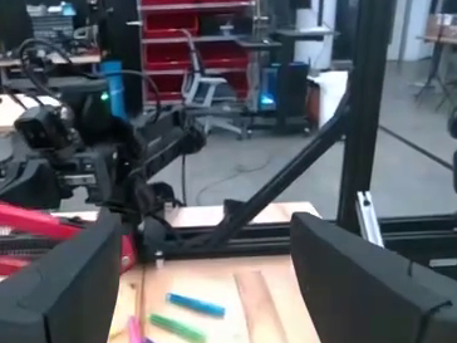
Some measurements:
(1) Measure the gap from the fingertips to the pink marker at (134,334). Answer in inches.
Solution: 17.3
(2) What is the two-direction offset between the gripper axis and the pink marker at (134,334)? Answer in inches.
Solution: left 2.3 and down 12.4
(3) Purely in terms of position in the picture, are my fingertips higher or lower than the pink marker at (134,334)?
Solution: higher
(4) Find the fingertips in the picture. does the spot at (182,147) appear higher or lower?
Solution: higher
